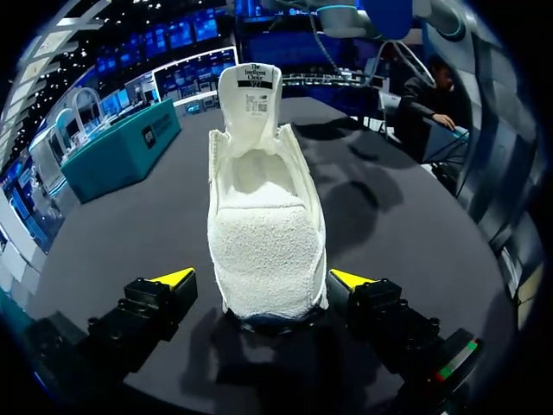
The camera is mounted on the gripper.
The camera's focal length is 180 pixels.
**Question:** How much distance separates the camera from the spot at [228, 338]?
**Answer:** 12.6 cm

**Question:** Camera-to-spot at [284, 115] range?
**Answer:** 56.4 cm

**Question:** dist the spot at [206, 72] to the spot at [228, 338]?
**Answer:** 609.3 cm

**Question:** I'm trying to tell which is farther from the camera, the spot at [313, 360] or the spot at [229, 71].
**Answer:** the spot at [229, 71]

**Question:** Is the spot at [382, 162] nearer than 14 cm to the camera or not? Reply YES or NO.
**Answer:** NO

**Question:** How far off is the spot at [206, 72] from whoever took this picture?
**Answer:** 414.3 cm

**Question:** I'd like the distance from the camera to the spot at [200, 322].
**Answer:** 13.6 cm

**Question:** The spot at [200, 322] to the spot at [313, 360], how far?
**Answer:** 10.5 cm

